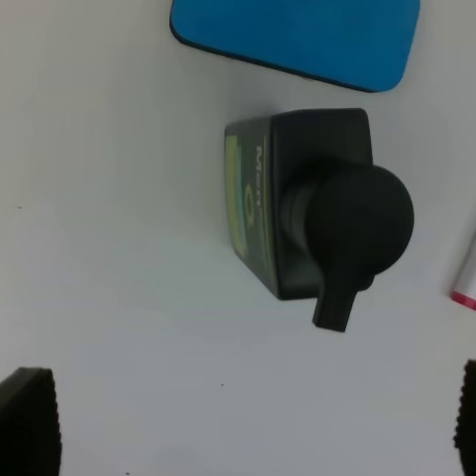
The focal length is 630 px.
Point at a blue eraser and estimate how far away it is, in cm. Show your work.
Location: (341, 31)
Opposite edges: (174, 34), (414, 34)
Size in pixels = 414 - 174 = 240 px
Physical size ~ 11.2 cm
Distance = focal length * physical size / size in pixels = 630 * 11.2 / 240 = 29.4 cm
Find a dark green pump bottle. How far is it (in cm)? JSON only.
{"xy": [322, 218], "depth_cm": 17.4}
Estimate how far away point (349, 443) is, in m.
0.339
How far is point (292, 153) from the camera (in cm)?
20.5
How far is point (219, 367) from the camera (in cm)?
31.9
